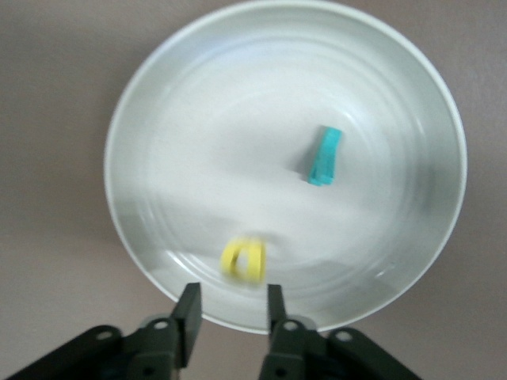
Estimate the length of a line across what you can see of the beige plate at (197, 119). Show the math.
Physical span ~ 19.3 cm
Edges: (104, 167), (466, 167)
Apparent span = 466 - 104 = 362 px
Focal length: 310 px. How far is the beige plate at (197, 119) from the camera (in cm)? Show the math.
Depth = focal length * physical span / apparent span = 310 * 19.3 / 362 = 16.5 cm
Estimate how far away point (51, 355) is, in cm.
10.0
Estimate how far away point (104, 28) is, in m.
0.165
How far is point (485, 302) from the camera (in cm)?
22.0
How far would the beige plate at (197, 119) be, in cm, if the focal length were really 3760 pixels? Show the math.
Depth = focal length * physical span / apparent span = 3760 * 19.3 / 362 = 200.5 cm
